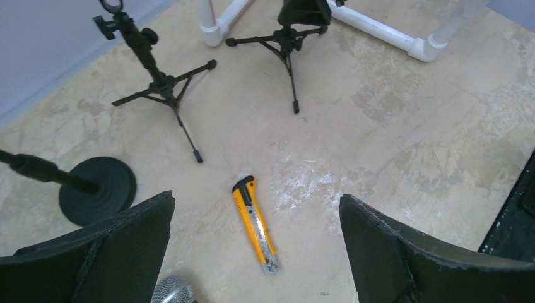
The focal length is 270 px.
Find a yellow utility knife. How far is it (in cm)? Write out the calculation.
Position in the image: (244, 187)
Edges: (241, 180), (269, 274)
Size in pixels = sqrt((269 - 241)^2 + (274 - 180)^2) = 98 px
Actual size ≈ 14.0 cm
Depth = focal length * actual size / size in pixels = 270 * 14.0 / 98 = 38.6 cm
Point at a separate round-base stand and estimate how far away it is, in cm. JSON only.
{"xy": [86, 207], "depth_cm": 39.3}
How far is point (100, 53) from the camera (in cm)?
50.7
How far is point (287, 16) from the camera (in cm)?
37.5
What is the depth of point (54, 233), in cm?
39.5
